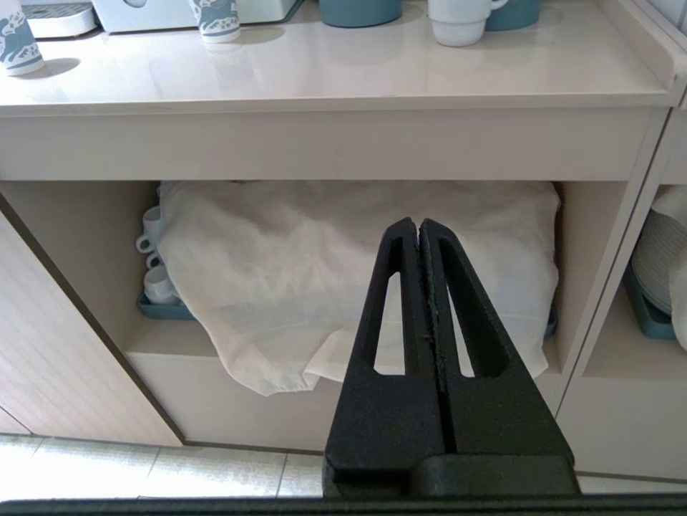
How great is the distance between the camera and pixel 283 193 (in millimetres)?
852

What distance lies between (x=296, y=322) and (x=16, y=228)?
442 millimetres

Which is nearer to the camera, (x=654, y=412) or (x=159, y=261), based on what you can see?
(x=654, y=412)

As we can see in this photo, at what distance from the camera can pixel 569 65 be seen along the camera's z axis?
483 mm

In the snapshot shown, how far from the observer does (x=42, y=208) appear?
73.3 cm

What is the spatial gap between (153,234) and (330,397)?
0.463m

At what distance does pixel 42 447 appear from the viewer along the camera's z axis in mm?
1246

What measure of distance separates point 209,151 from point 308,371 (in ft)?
1.427

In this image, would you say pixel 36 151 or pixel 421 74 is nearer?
pixel 421 74

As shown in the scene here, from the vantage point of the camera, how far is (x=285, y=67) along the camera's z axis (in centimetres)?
56.1

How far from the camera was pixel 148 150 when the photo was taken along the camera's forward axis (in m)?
0.570

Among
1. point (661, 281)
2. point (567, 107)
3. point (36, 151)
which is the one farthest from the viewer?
point (661, 281)

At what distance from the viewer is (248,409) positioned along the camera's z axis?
0.998 m

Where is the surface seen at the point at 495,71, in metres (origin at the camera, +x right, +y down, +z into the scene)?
(0.164, -0.202, 0.491)

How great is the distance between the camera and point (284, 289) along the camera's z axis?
0.837 metres

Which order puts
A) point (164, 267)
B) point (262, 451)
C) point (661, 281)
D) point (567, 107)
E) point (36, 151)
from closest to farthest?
point (567, 107)
point (36, 151)
point (661, 281)
point (164, 267)
point (262, 451)

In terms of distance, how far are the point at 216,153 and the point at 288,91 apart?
0.118m

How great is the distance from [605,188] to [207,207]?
2.146 ft

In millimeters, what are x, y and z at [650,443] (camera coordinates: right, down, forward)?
(597, 360, 857)

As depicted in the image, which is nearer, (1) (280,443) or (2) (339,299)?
(2) (339,299)

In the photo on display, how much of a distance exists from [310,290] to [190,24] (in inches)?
17.73

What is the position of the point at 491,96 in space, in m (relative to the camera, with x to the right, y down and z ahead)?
(0.147, -0.160, 0.452)

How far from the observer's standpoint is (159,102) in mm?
522
